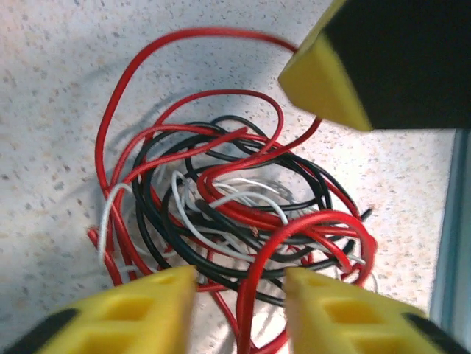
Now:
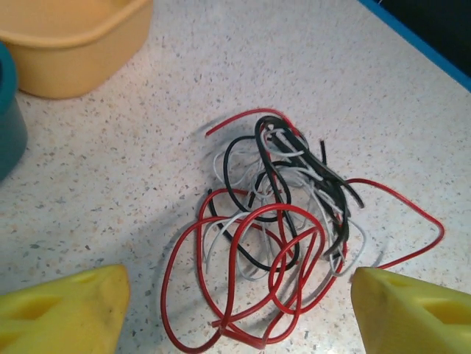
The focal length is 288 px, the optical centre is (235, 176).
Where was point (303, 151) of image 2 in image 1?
moved
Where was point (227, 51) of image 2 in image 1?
out of view
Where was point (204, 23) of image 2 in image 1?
out of view
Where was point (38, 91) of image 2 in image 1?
out of view
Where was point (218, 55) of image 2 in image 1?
out of view
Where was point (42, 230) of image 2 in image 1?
out of view
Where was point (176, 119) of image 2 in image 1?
[45, 61]
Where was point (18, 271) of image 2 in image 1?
out of view
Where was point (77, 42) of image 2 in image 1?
out of view
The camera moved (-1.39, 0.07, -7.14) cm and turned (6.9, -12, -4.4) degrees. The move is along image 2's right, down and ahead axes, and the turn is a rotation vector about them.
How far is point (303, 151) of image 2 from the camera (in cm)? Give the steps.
In image 1: it moved, so can't triangulate
Estimated depth ≈ 18.9 cm
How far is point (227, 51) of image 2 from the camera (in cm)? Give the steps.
In image 1: out of view, so can't triangulate
Estimated depth ≈ 31.9 cm
